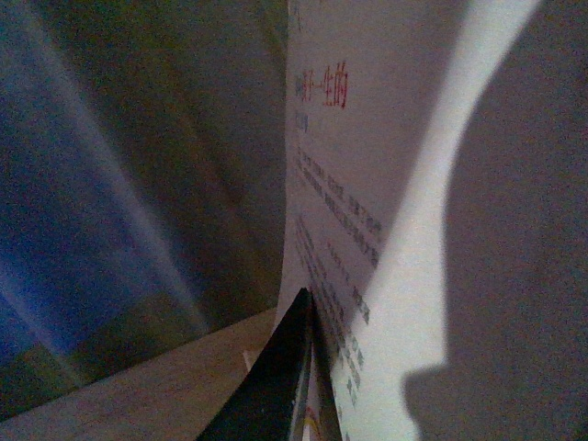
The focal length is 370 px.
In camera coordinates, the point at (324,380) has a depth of 9.1 centimetres.
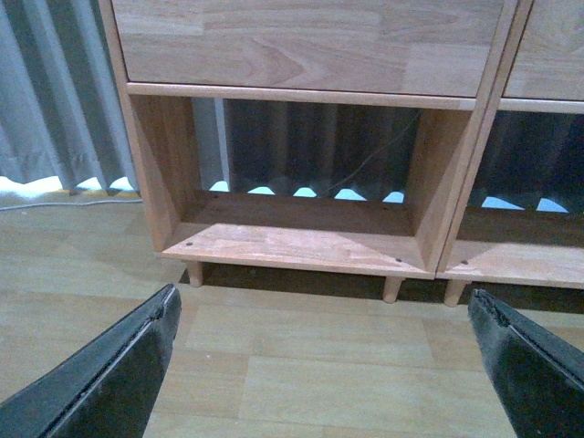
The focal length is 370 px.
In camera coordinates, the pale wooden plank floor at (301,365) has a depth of 69.6 centimetres.
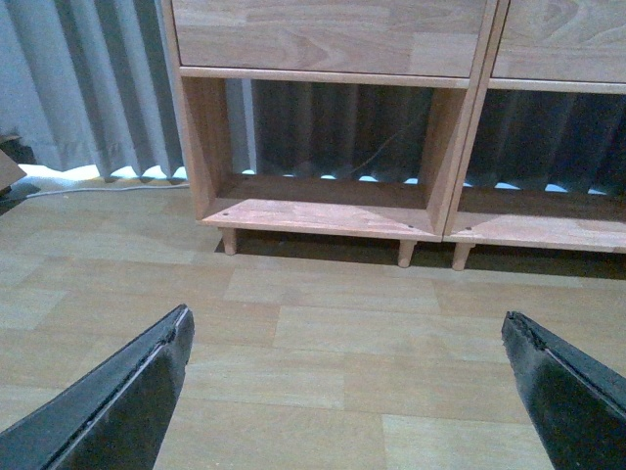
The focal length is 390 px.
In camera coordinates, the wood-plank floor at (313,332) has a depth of 81.8 centimetres.
